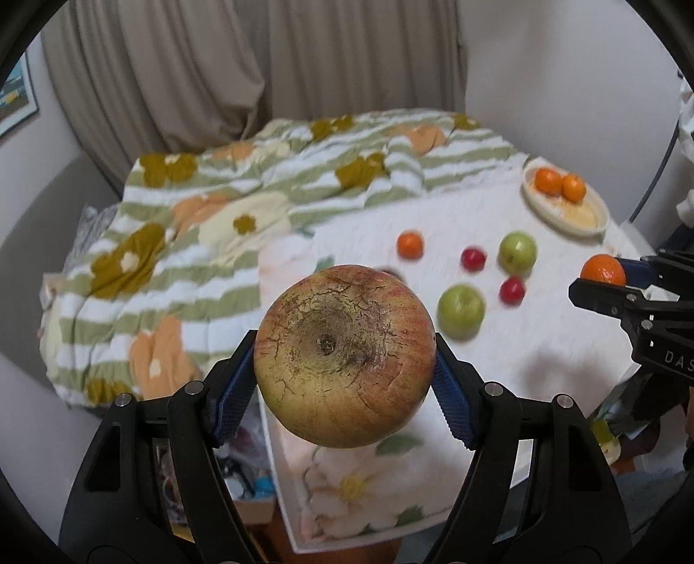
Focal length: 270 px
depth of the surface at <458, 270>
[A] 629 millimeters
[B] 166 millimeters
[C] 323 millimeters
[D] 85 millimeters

[C] 323 millimeters

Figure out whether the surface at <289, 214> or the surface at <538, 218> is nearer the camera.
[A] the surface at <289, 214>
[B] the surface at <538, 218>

[B] the surface at <538, 218>

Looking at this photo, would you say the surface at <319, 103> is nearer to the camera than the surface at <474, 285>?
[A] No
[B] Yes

[A] No

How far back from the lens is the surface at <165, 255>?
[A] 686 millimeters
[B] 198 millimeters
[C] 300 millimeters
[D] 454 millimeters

[A] 686 millimeters

